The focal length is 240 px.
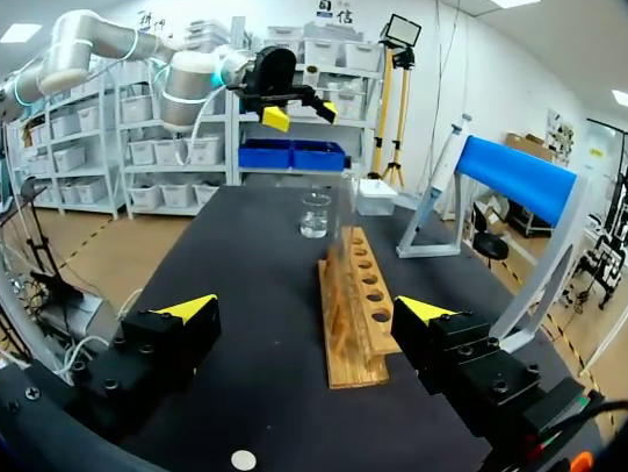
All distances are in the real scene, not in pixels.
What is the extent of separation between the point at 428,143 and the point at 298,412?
9.141 ft

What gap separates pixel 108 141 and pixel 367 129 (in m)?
2.894

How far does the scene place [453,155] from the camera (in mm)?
351

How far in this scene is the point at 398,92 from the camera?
2.047 m

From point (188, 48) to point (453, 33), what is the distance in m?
2.756

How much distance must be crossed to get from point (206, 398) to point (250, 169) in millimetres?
1853

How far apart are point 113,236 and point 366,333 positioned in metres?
2.416

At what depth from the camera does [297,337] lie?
0.309m

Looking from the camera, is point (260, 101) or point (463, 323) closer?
point (463, 323)

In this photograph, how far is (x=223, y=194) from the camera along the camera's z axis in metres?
0.732

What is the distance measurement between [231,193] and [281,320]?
1.740ft

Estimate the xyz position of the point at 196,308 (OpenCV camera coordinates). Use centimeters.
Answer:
(-4.7, 3.0, 8.9)

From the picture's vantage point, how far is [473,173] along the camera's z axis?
324 mm

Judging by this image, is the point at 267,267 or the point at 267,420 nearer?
the point at 267,420

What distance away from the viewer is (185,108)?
395 mm

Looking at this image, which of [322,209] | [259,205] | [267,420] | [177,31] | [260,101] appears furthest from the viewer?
[177,31]

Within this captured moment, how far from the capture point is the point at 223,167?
186.9 cm

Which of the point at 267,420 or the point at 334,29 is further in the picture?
the point at 334,29

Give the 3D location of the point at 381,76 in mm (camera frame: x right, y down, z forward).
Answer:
(532, -1213, 1547)

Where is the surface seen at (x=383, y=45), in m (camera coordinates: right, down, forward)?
(0.550, -1.427, 1.400)

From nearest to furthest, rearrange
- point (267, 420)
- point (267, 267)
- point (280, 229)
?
point (267, 420)
point (267, 267)
point (280, 229)

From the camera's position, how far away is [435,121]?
7.373ft

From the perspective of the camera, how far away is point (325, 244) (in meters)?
0.520
